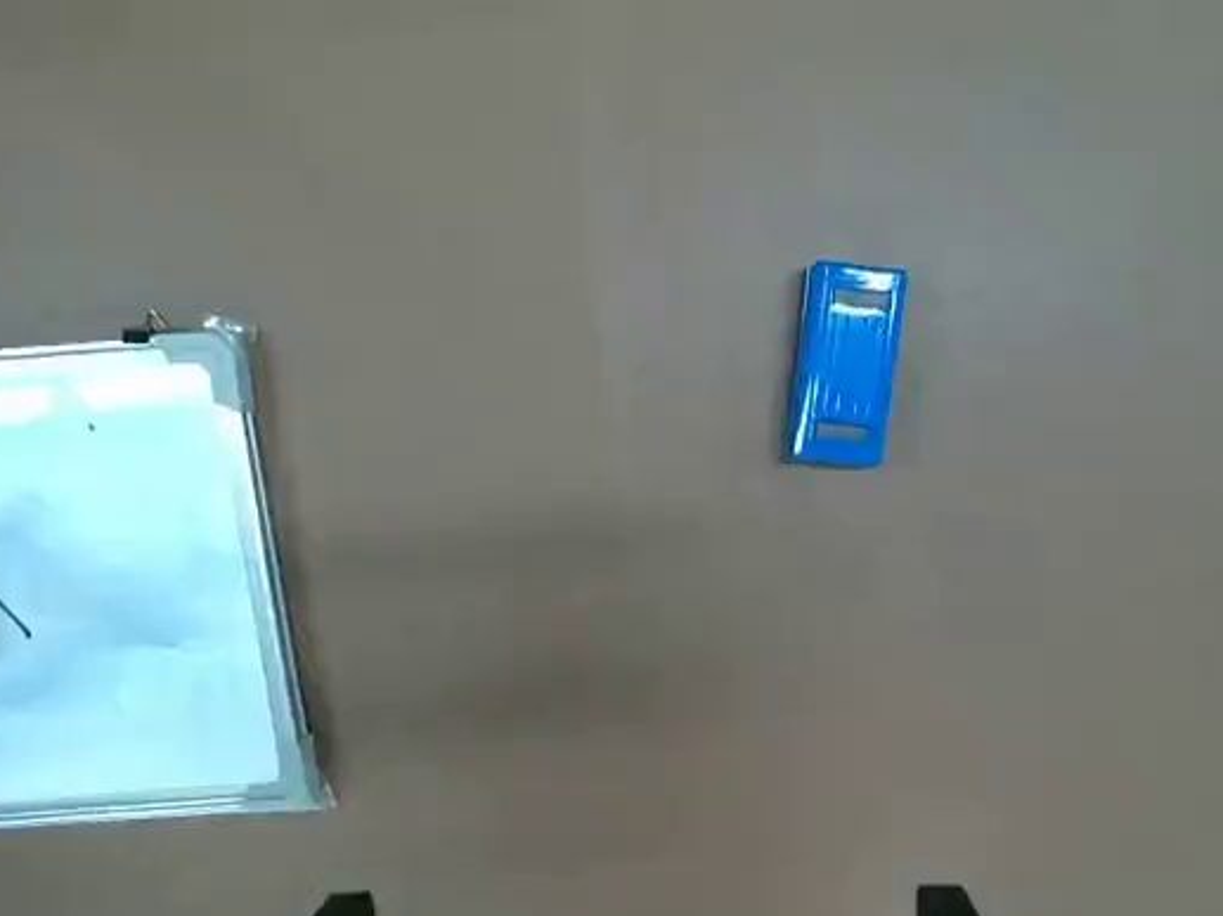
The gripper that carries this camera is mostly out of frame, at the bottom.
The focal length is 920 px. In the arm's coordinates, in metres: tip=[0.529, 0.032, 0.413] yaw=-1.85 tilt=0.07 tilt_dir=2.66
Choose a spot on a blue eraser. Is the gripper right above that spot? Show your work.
Blue eraser: pixel (852, 301)
Where the gripper would land: (703, 537)
Error right in the picture ~ 0.083 m
Error up in the picture ~ 0.133 m
Picture right, in the arm's axes = (cos(yaw), sin(yaw)) = (cos(-1.85), sin(-1.85)) = (-0.276, -0.961)
Picture up, in the arm's axes = (-sin(yaw), cos(yaw)) = (0.961, -0.276)
Move = error right * picture right + error up * picture up = 0.083 * (-0.276, -0.961) + 0.133 * (0.961, -0.276) = (0.105, -0.116) m
Goal = tip + move = (0.529, 0.032) + (0.105, -0.116) = (0.634, -0.084) m
Length of the move = sqrt(0.105**2 + (-0.116)**2) = 0.156 m
Lined up (within 0.02 m)? 0.156 >= 0.02, so no
